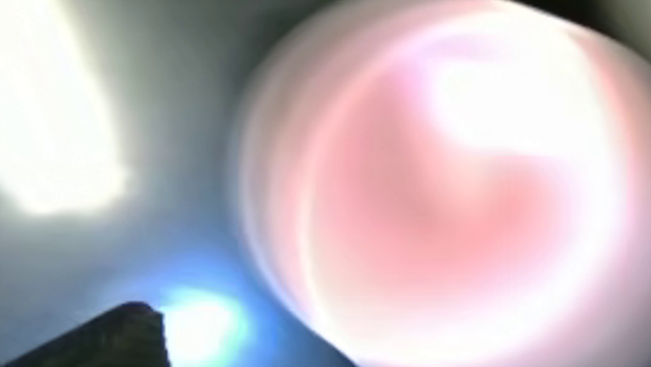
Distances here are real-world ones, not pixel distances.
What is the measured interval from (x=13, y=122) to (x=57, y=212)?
28 mm

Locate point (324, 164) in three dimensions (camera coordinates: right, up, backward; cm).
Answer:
(0.0, 0.4, -15.8)

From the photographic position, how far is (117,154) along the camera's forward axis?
0.24m

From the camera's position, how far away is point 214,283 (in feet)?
0.81

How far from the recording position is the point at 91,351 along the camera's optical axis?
98 mm

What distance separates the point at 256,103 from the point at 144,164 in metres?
0.04

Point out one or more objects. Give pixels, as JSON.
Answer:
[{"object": "pink cup", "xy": [472, 198]}]

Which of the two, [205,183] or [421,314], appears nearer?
[421,314]

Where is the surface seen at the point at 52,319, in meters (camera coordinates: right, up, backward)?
(-0.078, -0.039, -0.247)

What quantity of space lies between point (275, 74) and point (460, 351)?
110 mm

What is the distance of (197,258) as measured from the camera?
0.24 m

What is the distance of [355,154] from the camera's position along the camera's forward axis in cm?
15.8

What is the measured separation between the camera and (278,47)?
0.776 feet

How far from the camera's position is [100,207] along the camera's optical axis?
243mm

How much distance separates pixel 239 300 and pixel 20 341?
6.3 cm

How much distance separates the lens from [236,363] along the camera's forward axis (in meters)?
0.25
